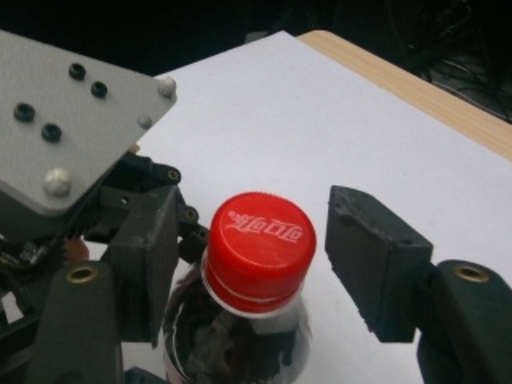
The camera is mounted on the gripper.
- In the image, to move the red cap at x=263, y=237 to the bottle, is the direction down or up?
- Down
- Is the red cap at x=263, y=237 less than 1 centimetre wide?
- No
